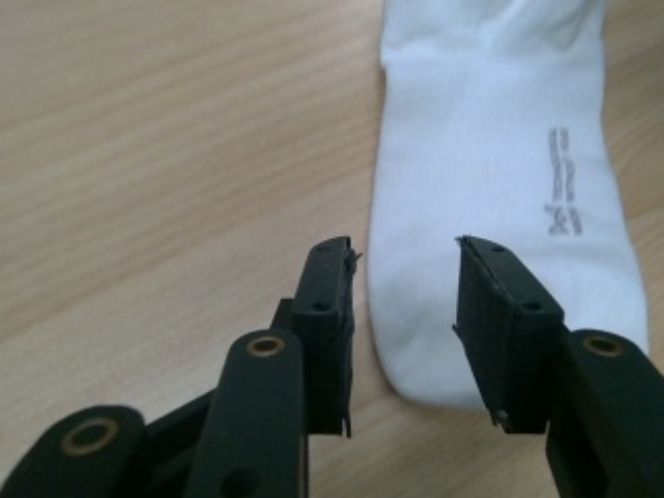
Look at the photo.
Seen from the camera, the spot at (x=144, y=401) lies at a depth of 12 cm.
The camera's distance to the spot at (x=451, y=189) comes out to 15 cm.
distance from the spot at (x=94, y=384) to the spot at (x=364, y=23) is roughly 16 cm
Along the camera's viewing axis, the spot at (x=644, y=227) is 14 cm out.
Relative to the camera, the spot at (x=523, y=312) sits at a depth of 7 cm.
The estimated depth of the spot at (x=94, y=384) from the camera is 13 cm.
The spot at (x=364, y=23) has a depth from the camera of 18 cm.
